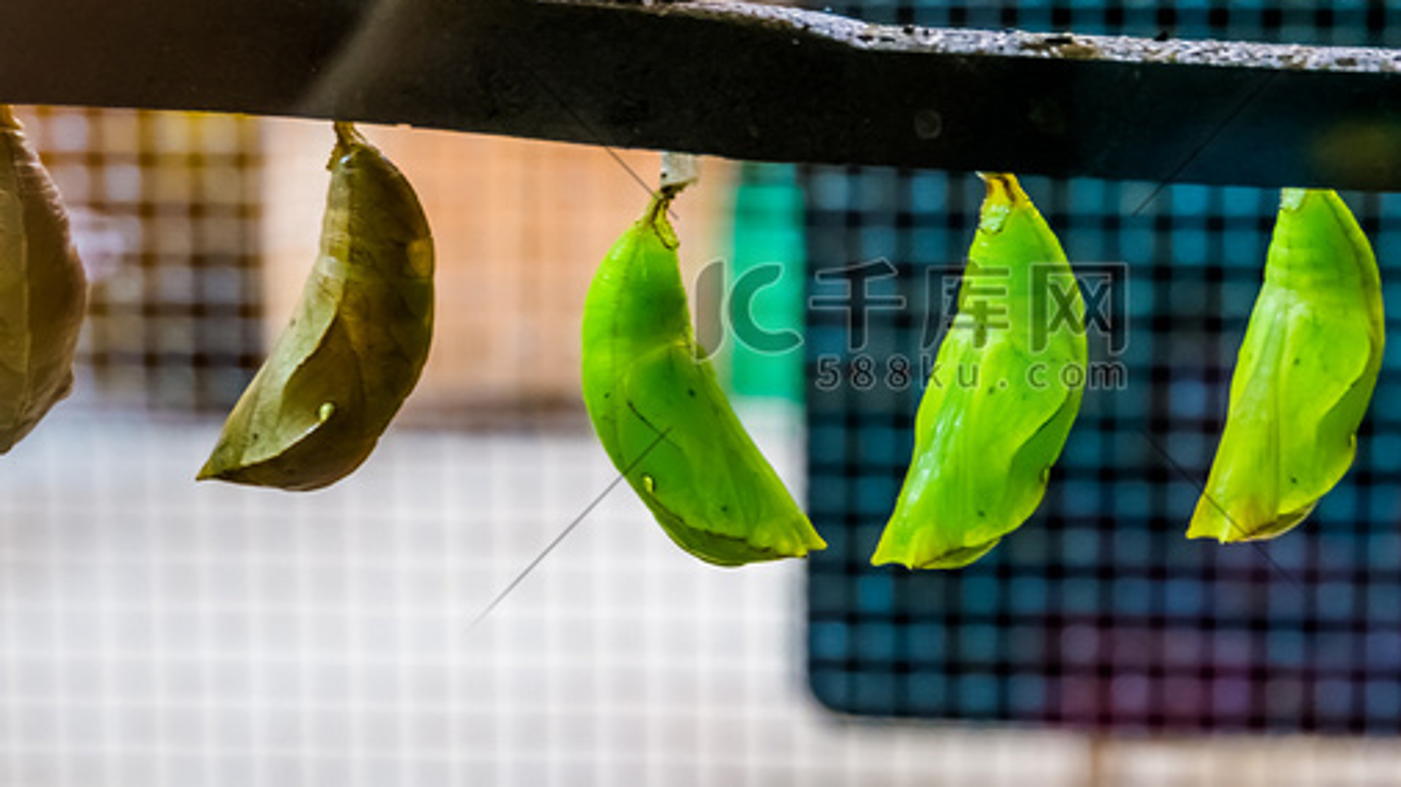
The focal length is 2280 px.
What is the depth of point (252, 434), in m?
0.184
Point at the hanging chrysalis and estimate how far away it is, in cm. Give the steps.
Position in the image: (678, 407)
Edges: (612, 249), (741, 564)
Apparent size = sqrt((741 - 612)^2 + (564 - 249)^2) = 340 px
True size: about 2.8 cm
Distance from the camera = focal length * true size / apparent size = 2280 * 2.8 / 340 = 18.8 cm
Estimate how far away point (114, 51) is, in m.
0.169
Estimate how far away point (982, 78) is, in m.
0.164
